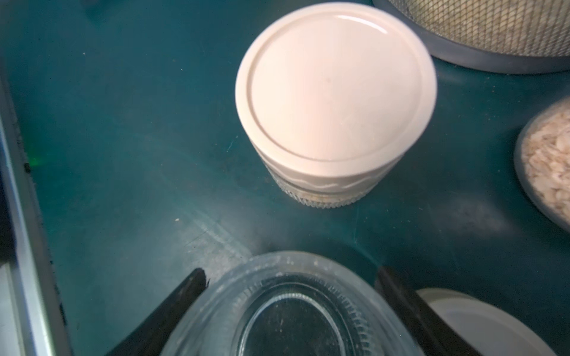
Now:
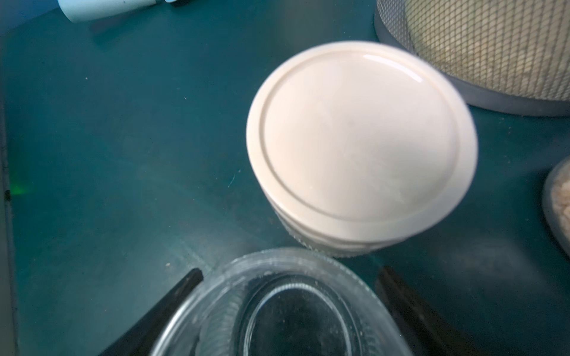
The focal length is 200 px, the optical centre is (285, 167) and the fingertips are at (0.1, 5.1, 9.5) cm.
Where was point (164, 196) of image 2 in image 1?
[169, 162]
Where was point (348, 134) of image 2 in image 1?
[327, 90]
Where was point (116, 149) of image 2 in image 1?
[120, 120]
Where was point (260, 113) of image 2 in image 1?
[247, 76]
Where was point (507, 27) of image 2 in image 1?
out of view
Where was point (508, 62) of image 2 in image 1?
[493, 18]
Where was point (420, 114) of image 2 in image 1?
[391, 69]
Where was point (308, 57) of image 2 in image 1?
[291, 20]
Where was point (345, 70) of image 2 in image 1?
[323, 31]
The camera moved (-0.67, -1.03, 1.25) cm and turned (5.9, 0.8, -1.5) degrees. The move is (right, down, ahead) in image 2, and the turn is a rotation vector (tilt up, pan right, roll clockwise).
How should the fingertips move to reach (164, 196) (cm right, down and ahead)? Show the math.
Same point in image 1: (169, 162)
Lens distortion: small, but non-square pixels can throw off triangulation
Estimated depth ≈ 15.6 cm
Right of the camera ≈ -9.4 cm
Down from the camera ≈ 2.1 cm
From the fingertips = (right, down, depth) − fingertips = (-9.4, 2.1, 15.6) − (0.1, 5.1, 9.5) = (-9.5, -3.0, 6.1) cm
Between the fingers? no
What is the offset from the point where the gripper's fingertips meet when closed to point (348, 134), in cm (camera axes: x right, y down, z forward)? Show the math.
Same point in image 1: (327, 90)
Lens distortion: small
Without the rotation = (327, 90) rotated by (-5.9, -0.8, 1.5) degrees = (324, 114)
Shift in x = 324 − 348 = -24 px
Pixels from centre = 324 − 285 = 39 px
Depth = (focal length × move right − pixels from centre × move ahead) ÷ shift = (200 × (-0.67) − 39 × 1.25) ÷ (-24) = (-134 − 48.75) ÷ (-24) = -182.75 ÷ (-24) = 7.6 cm
Right of the camera ≈ 2.4 cm
Down from the camera ≈ -1.1 cm
From the fingertips = (right, down, depth) − fingertips = (2.4, -1.1, 7.6) − (0.1, 5.1, 9.5) = (2.3, -6.2, -1.9) cm
Between the fingers? no
